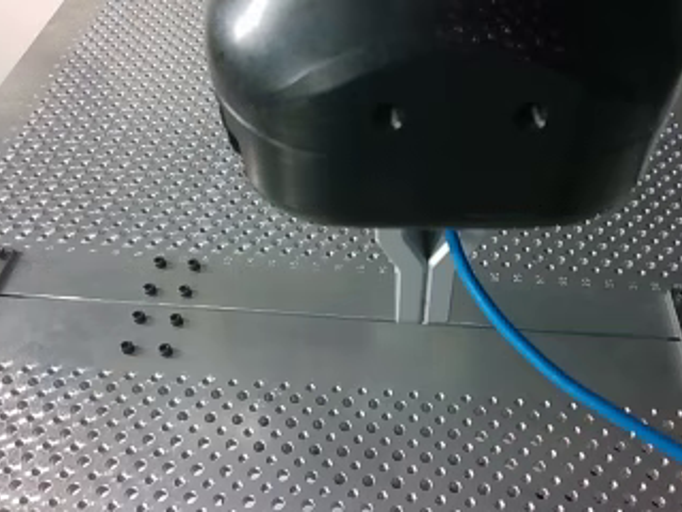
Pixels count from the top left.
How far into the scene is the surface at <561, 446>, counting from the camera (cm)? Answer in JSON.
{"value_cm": 45.8}
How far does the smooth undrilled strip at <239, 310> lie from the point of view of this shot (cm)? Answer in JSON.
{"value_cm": 54.9}
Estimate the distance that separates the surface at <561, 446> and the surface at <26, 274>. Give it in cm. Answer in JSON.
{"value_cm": 46.5}
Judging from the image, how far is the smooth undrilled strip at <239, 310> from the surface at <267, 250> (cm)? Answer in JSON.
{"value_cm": 7.0}
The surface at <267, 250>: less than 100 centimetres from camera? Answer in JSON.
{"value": true}
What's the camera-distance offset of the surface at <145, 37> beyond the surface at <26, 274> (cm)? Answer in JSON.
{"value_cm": 26.0}
